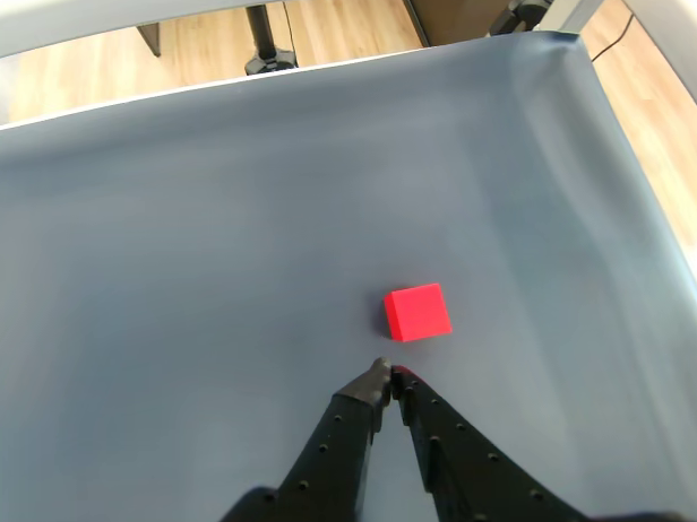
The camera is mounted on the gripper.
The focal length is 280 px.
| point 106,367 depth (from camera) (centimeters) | 17 |
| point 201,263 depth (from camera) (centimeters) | 18 |
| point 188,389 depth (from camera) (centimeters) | 17 |
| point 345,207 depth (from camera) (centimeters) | 20 |
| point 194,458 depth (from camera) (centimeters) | 16 |
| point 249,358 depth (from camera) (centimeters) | 17 |
